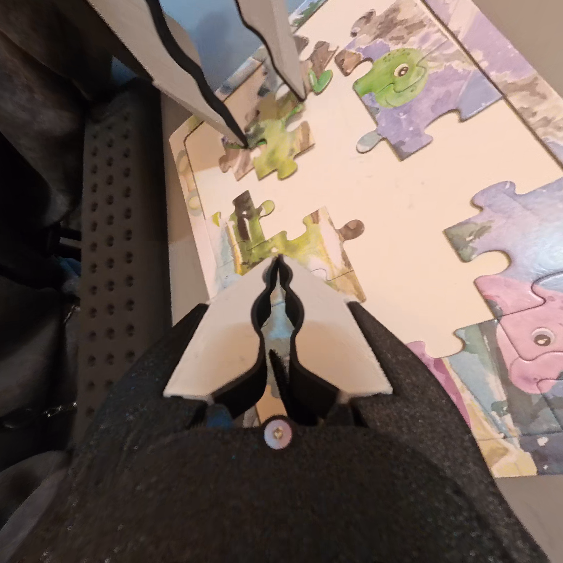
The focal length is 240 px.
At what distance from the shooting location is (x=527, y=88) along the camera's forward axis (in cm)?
10.9

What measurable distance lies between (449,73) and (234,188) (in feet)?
0.475

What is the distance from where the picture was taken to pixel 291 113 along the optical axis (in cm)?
16.9

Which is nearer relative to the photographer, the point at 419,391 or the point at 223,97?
the point at 419,391

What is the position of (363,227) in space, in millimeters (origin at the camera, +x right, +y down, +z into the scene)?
(48, -31, 137)

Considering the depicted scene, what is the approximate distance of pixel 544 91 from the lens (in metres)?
0.106

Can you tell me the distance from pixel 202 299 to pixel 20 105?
289mm

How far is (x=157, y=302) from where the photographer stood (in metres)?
0.206

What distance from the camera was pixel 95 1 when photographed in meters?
0.114

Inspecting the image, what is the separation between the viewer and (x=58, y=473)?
19.5cm

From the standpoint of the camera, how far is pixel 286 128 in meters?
0.170

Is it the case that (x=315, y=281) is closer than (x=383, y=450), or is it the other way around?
(x=383, y=450)

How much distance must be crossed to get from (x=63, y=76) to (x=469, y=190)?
0.364 m

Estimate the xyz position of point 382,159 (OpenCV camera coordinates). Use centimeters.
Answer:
(5.8, -7.0, 13.7)

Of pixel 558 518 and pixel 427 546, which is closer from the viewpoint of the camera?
pixel 427 546

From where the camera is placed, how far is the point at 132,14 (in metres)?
0.118

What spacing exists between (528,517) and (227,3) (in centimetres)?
39.3

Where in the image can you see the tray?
(397, 213)
